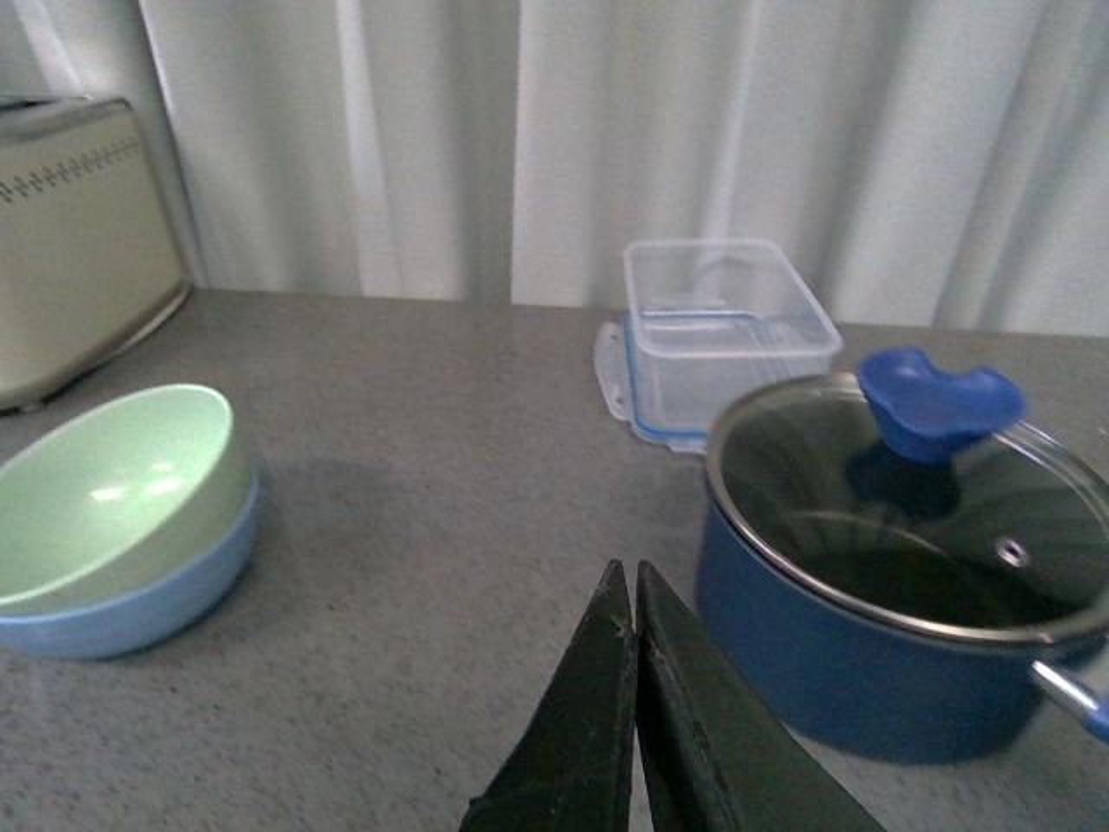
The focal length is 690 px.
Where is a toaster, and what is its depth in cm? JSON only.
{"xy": [94, 276], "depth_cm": 54.9}
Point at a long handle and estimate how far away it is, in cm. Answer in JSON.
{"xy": [1057, 683], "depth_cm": 23.3}
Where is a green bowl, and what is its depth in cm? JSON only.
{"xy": [125, 493], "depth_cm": 37.6}
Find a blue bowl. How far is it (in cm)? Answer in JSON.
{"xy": [129, 623], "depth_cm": 28.8}
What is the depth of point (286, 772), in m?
0.28
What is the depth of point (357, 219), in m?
0.64
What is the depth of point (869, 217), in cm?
59.7
